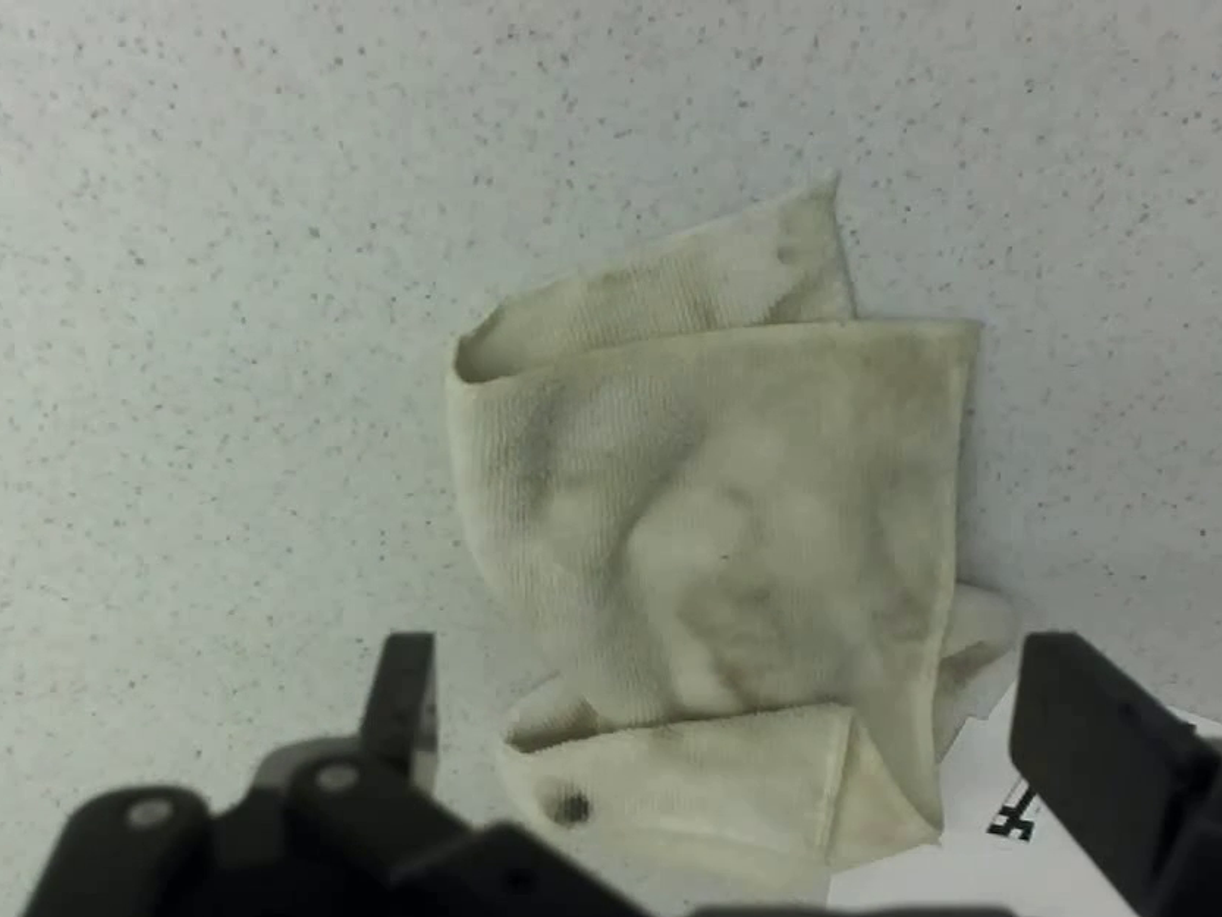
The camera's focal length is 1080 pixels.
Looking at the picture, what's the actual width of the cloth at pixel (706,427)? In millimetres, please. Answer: approximately 143 millimetres
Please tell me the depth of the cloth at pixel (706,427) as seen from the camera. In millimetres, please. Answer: approximately 314 millimetres
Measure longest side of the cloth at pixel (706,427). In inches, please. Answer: approximately 8.1 inches
